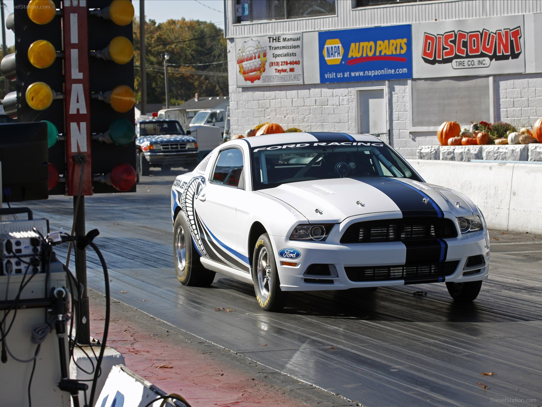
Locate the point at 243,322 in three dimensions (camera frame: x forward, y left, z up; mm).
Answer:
(7207, 241, -1053)

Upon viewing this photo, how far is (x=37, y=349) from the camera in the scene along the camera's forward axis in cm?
354

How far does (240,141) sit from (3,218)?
361 cm

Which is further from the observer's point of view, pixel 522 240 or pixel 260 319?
pixel 522 240

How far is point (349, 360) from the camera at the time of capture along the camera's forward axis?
587 centimetres

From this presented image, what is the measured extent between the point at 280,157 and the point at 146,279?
2.44 meters

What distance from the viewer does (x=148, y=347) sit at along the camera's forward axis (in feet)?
21.0

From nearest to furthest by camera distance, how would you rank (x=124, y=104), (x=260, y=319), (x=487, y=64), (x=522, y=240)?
(x=124, y=104)
(x=260, y=319)
(x=522, y=240)
(x=487, y=64)

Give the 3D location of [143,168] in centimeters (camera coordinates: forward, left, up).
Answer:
(2995, 467, 128)

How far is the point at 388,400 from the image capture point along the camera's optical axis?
195 inches

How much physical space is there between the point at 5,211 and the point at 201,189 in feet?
17.1

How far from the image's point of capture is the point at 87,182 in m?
5.21

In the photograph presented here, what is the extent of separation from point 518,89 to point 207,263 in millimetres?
16946

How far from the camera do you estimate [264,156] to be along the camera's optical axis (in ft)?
27.5

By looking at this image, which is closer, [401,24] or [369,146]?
[369,146]

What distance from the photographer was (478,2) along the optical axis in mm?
23812

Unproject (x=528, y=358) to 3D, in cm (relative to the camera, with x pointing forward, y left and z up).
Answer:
(582, -184, -111)

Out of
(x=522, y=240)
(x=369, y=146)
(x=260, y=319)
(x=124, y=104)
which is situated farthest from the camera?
(x=522, y=240)

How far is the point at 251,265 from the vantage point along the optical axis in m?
7.79

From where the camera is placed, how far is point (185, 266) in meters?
9.22

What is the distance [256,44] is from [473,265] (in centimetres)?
2133

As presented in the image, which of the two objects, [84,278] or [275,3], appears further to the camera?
[275,3]

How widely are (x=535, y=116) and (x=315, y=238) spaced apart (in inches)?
698
